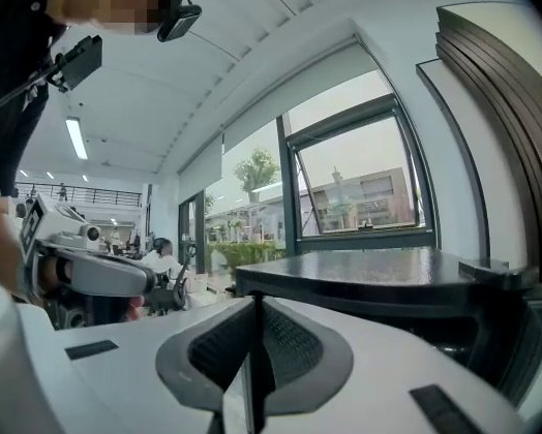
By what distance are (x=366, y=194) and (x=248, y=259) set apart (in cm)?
120.9

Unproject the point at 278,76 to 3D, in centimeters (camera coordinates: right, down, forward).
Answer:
(10.2, -132.1, 119.3)

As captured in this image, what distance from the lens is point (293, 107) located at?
3.760ft

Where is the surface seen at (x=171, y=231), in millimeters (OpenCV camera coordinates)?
(-1904, 285, 2624)

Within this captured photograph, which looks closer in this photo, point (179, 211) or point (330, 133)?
point (330, 133)

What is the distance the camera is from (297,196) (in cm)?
118.1

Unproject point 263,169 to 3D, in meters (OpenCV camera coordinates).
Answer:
(-0.070, -0.453, 1.465)

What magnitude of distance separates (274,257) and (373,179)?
3.199ft

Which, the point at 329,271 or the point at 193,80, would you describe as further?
the point at 193,80

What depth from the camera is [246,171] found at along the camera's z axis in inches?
63.63

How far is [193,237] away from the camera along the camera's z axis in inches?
91.96

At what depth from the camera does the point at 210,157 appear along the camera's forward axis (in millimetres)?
1983

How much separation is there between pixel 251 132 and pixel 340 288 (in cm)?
160.7

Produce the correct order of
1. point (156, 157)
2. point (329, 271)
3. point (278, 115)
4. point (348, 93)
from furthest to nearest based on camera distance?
1. point (156, 157)
2. point (278, 115)
3. point (348, 93)
4. point (329, 271)

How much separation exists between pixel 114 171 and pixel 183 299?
3.186 metres

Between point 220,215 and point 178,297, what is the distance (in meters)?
1.131

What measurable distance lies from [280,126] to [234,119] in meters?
0.782

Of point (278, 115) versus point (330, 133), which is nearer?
point (330, 133)

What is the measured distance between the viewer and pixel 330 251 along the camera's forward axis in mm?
999

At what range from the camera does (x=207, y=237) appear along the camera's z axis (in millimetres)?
2117

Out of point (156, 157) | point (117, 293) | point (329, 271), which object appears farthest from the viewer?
point (156, 157)

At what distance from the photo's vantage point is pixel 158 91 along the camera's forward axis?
4.242 feet

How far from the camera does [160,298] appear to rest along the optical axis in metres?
1.362
